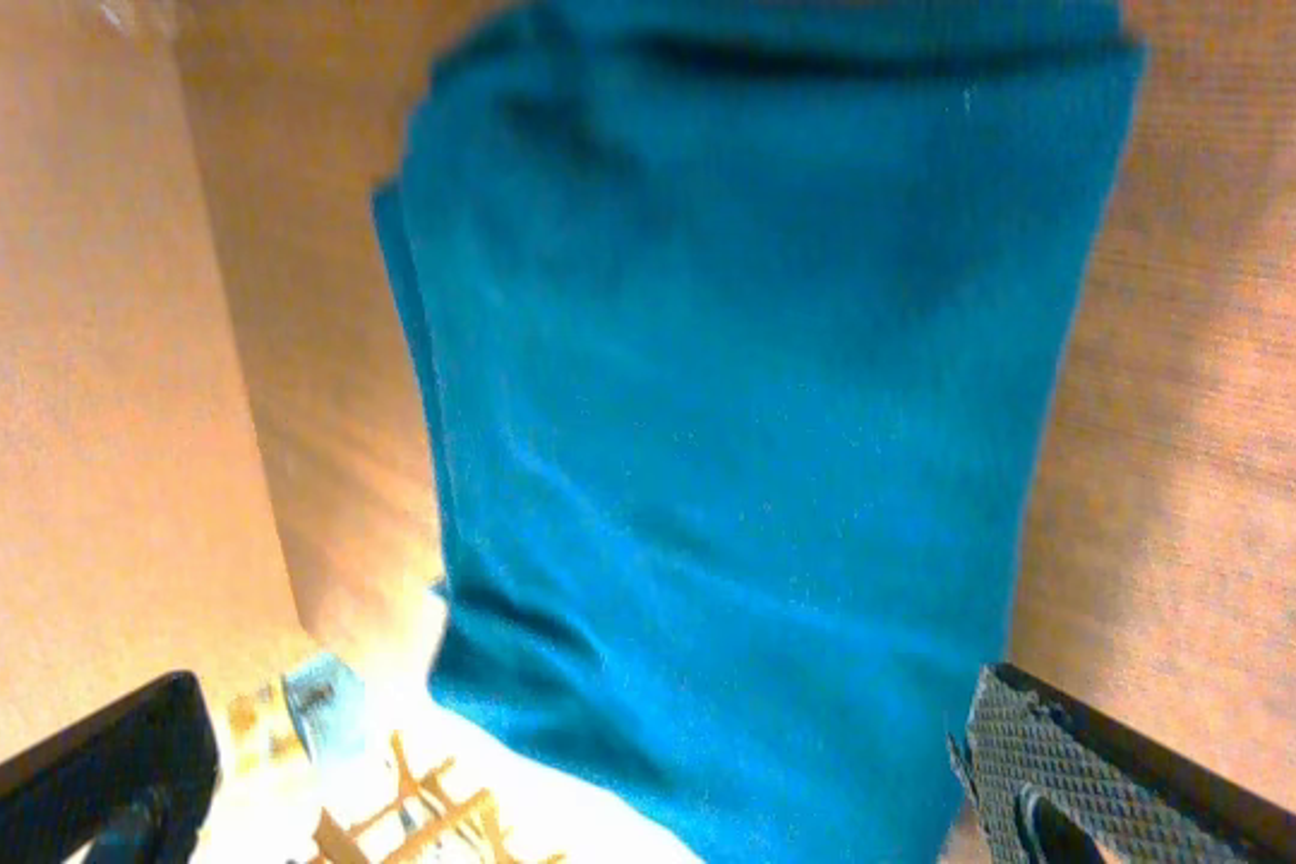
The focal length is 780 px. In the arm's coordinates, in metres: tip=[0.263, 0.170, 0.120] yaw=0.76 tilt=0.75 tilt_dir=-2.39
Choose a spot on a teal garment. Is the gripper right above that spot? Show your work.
Teal garment: pixel (742, 207)
Where the gripper would land: (873, 484)
Gap right in the picture ~ -0.034 m
Gap up in the picture ~ 0.047 m
Picture right, in the arm's axes = (cos(yaw), sin(yaw)) = (cos(0.76), sin(0.76)) = (0.725, 0.689)
Picture up, in the arm's axes = (-sin(yaw), cos(yaw)) = (-0.689, 0.725)
Move = gap right * picture right + gap up * picture up = -0.034 * (0.725, 0.689) + 0.047 * (-0.689, 0.725) = (-0.057, 0.011) m
Target = tip + move = (0.263, 0.170) + (-0.057, 0.011) = (0.206, 0.181) m
Length of the move = sqrt((-0.057)**2 + 0.011**2) = 0.058 m
Lined up (within 0.02 m)? 0.058 >= 0.02, so no
